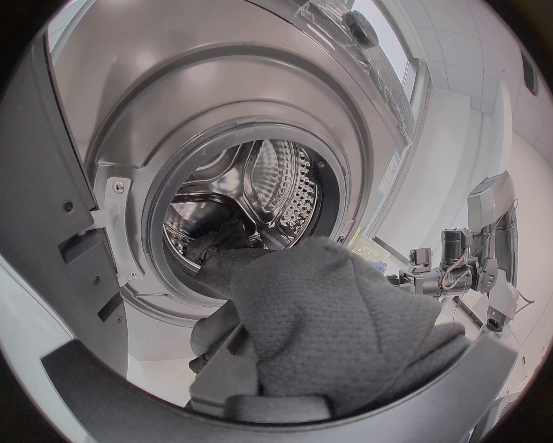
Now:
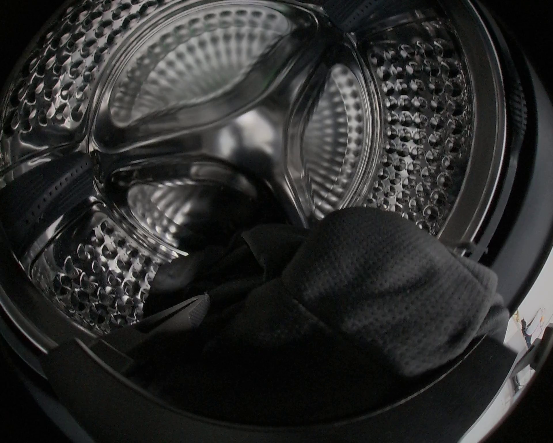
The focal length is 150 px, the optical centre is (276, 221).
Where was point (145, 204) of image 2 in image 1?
[176, 214]
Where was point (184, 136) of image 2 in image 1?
[199, 184]
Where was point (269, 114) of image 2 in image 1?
[236, 171]
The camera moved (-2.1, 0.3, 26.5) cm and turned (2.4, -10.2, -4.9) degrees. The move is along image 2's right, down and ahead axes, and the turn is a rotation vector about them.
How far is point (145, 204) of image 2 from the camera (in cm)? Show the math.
In image 1: (176, 214)
Lens distortion: too large to triangulate
Depth by eye ≈ 18.8 cm
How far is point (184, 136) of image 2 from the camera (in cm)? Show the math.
In image 1: (199, 184)
Lens distortion: too large to triangulate
Depth by eye ≈ 15.0 cm
